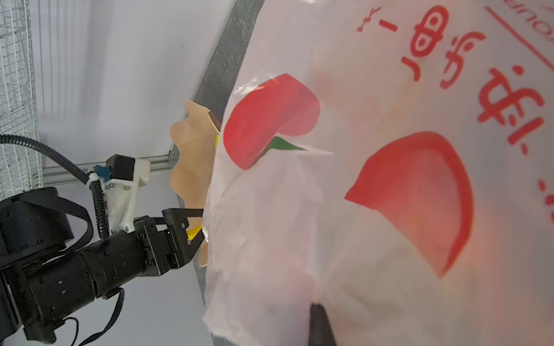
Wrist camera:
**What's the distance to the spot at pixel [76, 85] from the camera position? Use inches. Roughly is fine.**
24 in

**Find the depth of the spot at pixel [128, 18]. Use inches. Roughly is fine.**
20 in

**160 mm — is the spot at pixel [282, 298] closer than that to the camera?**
yes

